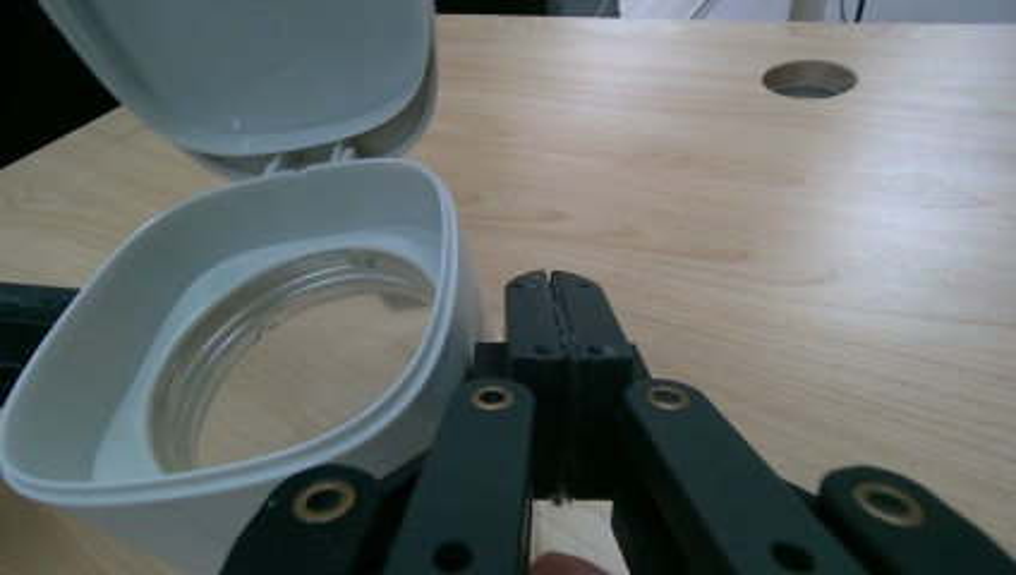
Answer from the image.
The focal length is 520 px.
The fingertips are 7.4cm off the table.
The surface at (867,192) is 0.0cm above the table.
